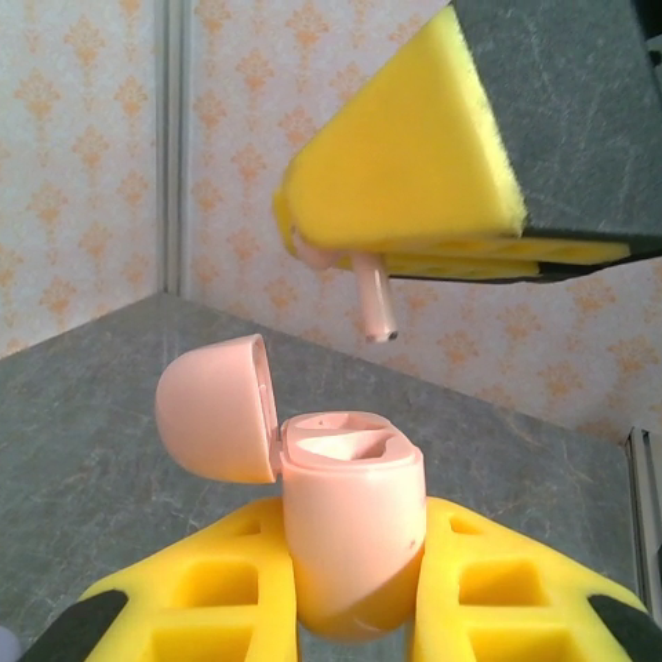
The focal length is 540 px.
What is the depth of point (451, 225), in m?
0.084
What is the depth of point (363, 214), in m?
0.090
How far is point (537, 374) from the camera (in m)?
0.724
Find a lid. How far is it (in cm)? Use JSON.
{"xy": [214, 396], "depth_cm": 7.0}
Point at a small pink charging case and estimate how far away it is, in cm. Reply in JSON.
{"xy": [352, 472], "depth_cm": 6.7}
